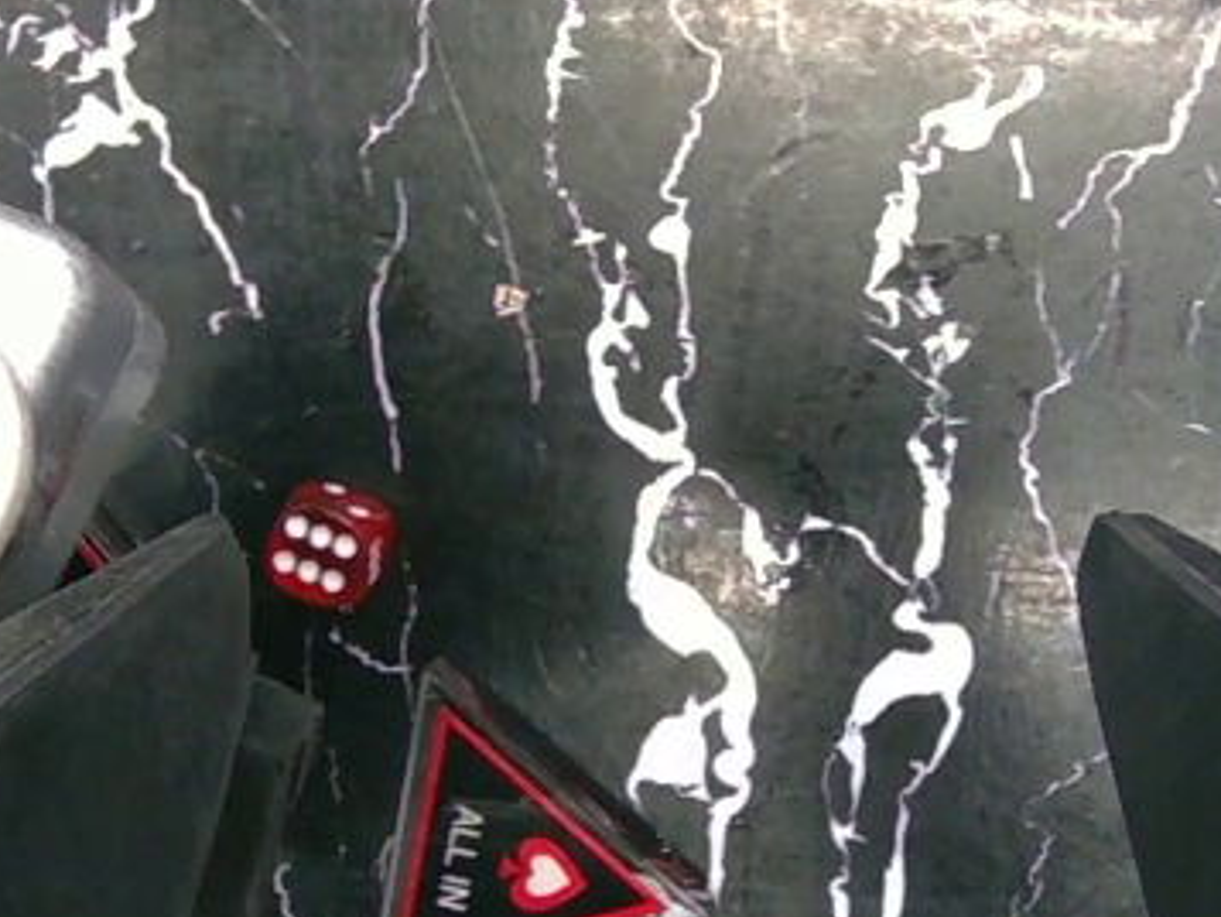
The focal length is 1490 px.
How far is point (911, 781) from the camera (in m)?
0.276
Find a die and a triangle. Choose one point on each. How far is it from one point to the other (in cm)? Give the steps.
Die: at (330, 545), depth ≈ 26.5 cm
Triangle: at (521, 853), depth ≈ 27.7 cm
Offset in the image plane ≈ 6.8 cm
Depth offset = 27.7 - 26.5 = 1.2 cm
Distance = √(offset in the image plane² + depth offset²) = √(6.8² + 1.2²) = 6.9 cm
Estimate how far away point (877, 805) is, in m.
0.277
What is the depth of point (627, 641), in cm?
27.9
